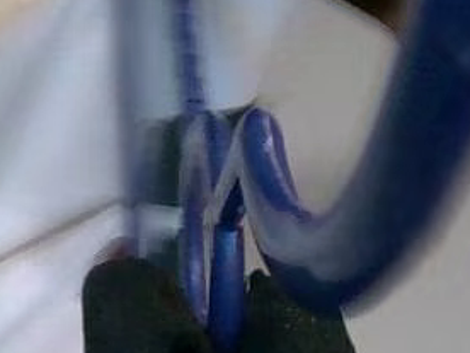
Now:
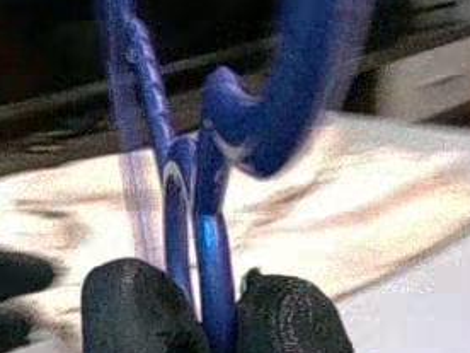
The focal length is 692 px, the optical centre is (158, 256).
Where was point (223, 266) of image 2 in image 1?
on the gripper
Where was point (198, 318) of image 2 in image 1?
on the gripper
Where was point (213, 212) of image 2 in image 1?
on the gripper
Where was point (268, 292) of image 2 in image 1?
on the gripper
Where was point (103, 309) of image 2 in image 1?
on the gripper
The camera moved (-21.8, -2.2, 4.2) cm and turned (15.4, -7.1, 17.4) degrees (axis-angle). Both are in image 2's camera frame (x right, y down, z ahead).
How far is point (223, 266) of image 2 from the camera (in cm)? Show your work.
Same point in image 1: it moves with the camera, so can't triangulate
Depth by eye: about 9.0 cm
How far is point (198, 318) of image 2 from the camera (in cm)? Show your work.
Same point in image 1: it moves with the camera, so can't triangulate
Depth by eye: about 8.7 cm
